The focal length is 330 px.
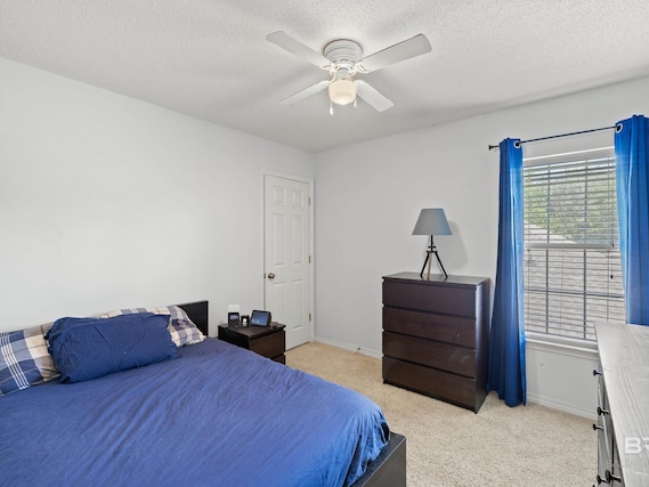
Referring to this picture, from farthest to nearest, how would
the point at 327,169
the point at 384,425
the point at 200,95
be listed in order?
the point at 327,169 > the point at 200,95 > the point at 384,425

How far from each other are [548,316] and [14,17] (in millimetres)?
3911

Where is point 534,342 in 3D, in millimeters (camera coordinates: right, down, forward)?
(1721, 812, 2663)

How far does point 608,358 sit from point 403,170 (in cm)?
253

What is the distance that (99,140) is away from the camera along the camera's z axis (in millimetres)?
2507

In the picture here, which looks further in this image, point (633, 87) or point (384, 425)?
point (633, 87)

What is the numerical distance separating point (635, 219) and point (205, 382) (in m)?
2.85

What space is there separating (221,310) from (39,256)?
1487mm

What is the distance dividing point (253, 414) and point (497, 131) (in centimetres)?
285

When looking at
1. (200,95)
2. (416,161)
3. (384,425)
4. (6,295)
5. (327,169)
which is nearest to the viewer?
(384,425)

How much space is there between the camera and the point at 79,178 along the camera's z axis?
241 centimetres

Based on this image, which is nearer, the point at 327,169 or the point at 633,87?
the point at 633,87

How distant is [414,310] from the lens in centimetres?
283

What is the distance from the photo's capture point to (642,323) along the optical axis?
2094mm

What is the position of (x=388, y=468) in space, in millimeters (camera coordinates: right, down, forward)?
(293, 1021, 1503)

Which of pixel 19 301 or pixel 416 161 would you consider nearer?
pixel 19 301

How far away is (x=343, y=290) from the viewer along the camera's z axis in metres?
4.04

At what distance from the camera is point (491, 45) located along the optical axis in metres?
1.86

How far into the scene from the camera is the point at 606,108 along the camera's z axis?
92.2 inches

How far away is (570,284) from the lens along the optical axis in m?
2.54

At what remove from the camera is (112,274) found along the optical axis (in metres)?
2.56

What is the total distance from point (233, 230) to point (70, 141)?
57.2 inches

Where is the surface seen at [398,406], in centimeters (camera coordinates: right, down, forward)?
(60, 131, 265)
